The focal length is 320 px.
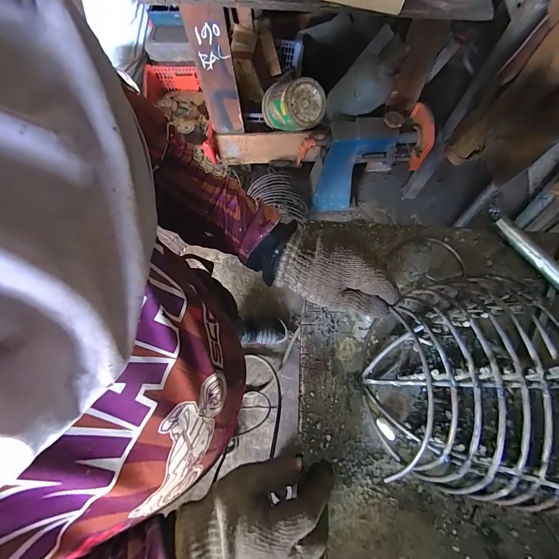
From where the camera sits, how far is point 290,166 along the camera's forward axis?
54.37 inches

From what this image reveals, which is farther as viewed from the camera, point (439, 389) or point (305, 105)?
point (305, 105)

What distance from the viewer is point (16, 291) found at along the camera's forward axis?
0.481ft

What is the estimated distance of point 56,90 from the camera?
0.521 feet

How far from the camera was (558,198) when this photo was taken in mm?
891

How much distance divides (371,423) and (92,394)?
0.31 metres

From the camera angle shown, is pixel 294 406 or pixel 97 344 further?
pixel 294 406

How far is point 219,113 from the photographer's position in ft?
3.80

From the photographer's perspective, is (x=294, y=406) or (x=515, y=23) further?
(x=294, y=406)

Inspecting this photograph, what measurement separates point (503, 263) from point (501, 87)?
576 millimetres

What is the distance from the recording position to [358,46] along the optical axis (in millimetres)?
1328

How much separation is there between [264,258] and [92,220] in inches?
7.84

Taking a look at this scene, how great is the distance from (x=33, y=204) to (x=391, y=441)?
0.40m

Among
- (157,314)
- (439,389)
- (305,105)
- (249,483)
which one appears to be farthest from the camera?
(305,105)

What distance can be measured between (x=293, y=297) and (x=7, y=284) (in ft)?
3.91

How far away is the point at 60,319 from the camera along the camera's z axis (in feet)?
0.54

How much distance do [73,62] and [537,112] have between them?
3.195ft

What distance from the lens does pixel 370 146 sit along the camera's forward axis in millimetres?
1069

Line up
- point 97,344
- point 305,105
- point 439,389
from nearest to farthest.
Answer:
point 97,344, point 439,389, point 305,105

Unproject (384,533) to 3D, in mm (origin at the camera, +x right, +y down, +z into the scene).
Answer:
(111, 260, 364)

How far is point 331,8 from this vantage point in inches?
29.95

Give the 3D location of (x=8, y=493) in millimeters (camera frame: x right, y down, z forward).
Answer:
(-138, 107, 181)

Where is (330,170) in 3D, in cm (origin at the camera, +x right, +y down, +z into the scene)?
(20.5, -44.0, 122.9)
